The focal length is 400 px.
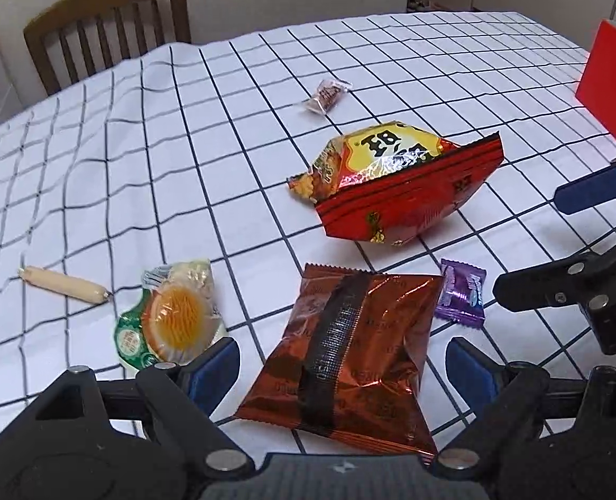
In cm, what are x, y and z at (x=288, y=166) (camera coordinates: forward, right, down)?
(28.1, -1.5, -6.0)

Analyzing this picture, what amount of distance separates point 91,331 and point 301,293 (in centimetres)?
12.6

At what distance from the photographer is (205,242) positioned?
24.1 centimetres

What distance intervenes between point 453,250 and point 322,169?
0.303 ft

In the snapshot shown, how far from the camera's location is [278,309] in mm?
211

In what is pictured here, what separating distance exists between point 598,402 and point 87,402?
114mm

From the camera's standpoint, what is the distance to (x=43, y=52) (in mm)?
748

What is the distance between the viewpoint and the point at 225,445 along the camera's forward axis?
2.57 inches

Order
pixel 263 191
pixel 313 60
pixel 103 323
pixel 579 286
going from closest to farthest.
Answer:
pixel 579 286, pixel 103 323, pixel 263 191, pixel 313 60

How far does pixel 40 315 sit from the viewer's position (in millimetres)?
210

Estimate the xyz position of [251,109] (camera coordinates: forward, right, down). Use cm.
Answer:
(32.9, -5.1, -12.2)

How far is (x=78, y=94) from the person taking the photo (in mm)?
378

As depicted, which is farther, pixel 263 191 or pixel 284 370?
pixel 263 191

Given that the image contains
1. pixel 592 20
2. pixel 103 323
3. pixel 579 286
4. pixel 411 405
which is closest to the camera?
pixel 579 286

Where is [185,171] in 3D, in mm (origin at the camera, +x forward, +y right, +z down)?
(283, -92, -58)

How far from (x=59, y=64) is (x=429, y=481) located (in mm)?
1151

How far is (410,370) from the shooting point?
0.145m

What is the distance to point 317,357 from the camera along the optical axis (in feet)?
0.490

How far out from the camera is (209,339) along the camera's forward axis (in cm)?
18.5

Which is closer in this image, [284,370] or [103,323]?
[284,370]

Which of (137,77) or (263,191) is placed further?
(137,77)

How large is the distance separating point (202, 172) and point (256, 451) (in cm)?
19.7

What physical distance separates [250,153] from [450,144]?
0.508ft
